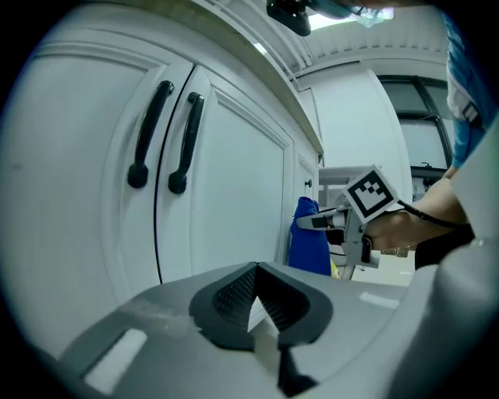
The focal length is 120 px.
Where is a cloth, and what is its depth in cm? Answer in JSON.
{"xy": [309, 238], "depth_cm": 23.7}
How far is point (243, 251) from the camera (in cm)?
17.9
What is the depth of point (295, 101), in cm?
26.2
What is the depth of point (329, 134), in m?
1.234
